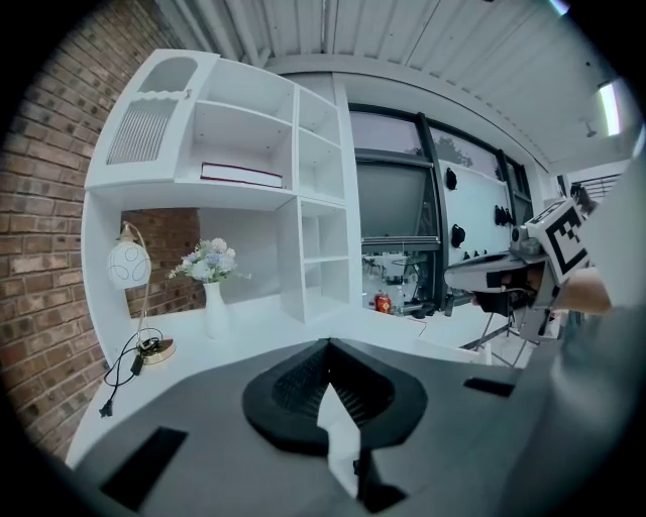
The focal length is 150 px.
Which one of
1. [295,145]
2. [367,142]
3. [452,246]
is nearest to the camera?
[295,145]

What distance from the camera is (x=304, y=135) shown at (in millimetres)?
567

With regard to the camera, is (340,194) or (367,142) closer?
(340,194)

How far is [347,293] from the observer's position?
2.478 ft

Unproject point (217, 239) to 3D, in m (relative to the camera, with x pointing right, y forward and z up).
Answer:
(-0.402, 0.494, 0.081)

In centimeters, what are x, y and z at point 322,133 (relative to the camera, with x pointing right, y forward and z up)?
(-2.0, 76.7, 77.8)

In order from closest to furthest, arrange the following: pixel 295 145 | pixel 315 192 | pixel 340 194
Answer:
pixel 295 145, pixel 340 194, pixel 315 192

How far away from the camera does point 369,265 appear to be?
1349 millimetres

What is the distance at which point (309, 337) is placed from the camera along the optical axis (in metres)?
0.479

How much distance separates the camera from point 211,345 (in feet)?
1.295

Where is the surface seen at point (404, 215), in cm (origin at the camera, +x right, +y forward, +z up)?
(74.5, 132.4, 43.8)

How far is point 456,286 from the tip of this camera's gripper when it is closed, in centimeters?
17.0

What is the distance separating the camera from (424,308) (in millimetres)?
1292

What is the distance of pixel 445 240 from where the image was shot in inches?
49.20

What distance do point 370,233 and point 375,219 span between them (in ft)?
0.457

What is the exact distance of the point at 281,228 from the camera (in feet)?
2.181

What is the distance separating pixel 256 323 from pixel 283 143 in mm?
786

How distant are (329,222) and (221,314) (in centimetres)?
65.3

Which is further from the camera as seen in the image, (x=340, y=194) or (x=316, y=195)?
(x=340, y=194)

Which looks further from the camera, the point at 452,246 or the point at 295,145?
the point at 452,246

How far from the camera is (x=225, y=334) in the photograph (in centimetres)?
45.7

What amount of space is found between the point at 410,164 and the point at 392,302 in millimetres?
1329

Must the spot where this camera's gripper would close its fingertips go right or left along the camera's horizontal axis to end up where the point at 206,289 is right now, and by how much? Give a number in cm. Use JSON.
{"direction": "left", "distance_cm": 41.1}

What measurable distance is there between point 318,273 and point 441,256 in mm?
1246

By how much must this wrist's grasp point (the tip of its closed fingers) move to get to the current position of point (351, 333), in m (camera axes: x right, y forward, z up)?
(0.081, 0.382, -0.195)

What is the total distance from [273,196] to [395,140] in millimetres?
1477

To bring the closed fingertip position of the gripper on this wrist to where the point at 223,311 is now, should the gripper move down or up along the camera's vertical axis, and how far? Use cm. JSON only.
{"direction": "down", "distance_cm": 12.5}
